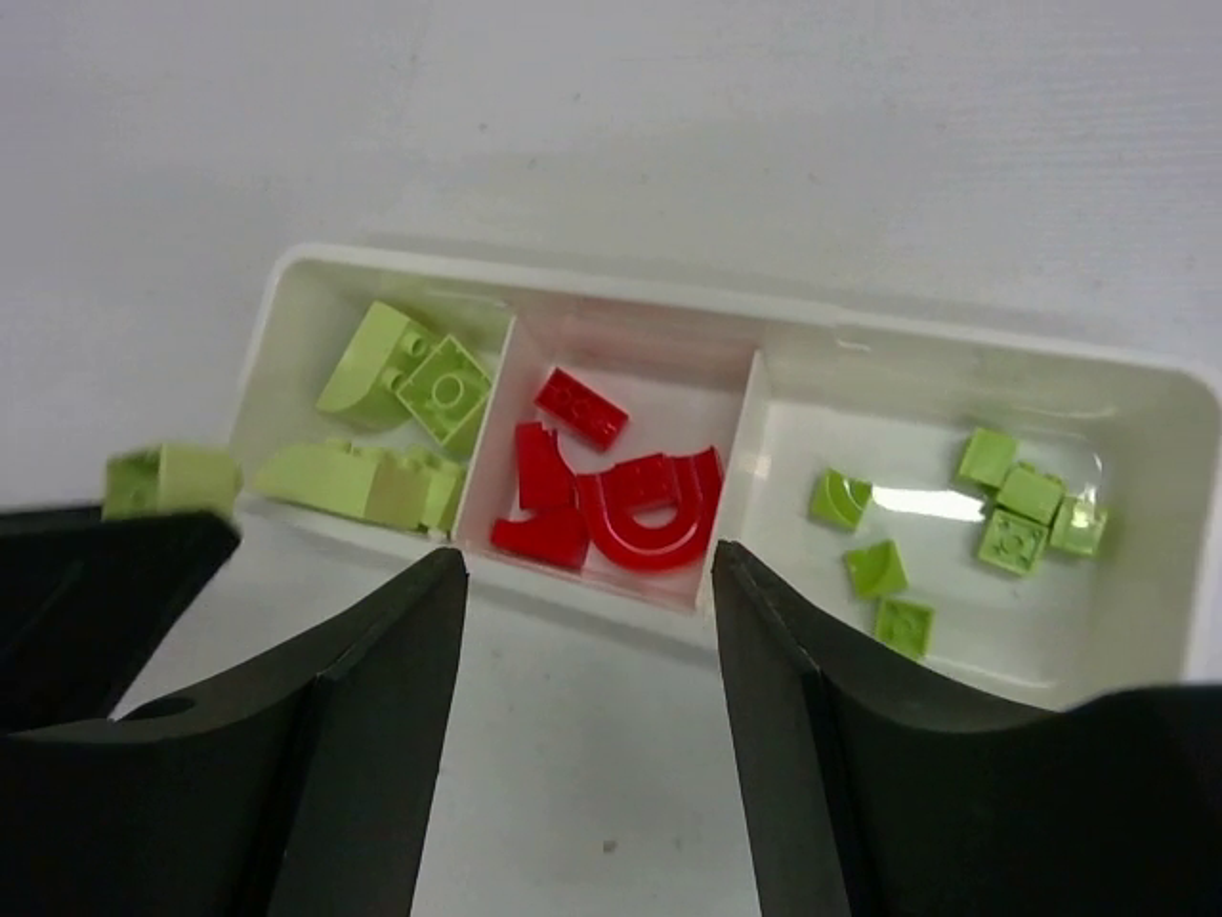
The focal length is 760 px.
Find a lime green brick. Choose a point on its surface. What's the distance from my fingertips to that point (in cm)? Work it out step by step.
Where the fingertips would meet: at (588, 561), depth ≈ 14.9 cm
Lime green brick: at (875, 568), depth ≈ 24.0 cm
Forward = object depth − fingertip depth = 24.0 − 14.9 = 9.1 cm
Right of the fingertips ≈ 8.8 cm
Down from the fingertips ≈ 1.4 cm
Total distance = √(forward² + right² + down²) = √(9.1² + 8.8² + 1.4²) = 12.7 cm
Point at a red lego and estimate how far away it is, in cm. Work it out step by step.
Pixel: (566, 400)
Opposite edges: (545, 385), (618, 435)
Span in the image = √((618 − 545)² + (435 − 385)²) = 88 px
Physical span ≈ 3.2 cm
Distance from the camera = focal length × physical span / span in the image = 760 × 3.2 / 88 = 27.6 cm
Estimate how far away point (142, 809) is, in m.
0.051
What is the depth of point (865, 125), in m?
0.278
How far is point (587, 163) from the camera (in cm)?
31.2
